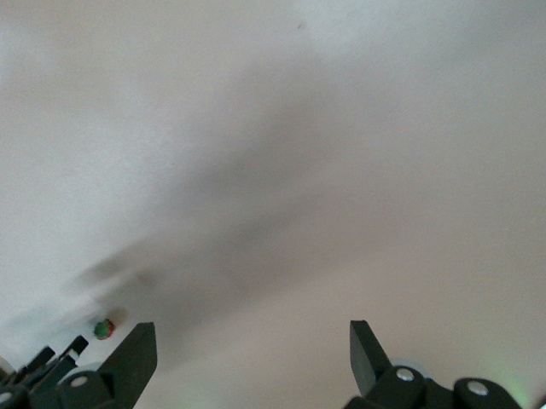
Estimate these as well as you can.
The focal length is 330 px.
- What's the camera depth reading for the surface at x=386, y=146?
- About 39.6 centimetres
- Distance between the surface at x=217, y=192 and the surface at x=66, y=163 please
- About 21.7 centimetres
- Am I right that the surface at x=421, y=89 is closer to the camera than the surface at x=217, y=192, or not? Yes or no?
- Yes
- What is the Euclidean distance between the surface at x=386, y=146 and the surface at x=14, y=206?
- About 55.2 centimetres
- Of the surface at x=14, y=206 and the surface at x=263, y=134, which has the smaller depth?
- The surface at x=263, y=134
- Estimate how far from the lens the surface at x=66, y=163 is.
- About 45.7 centimetres
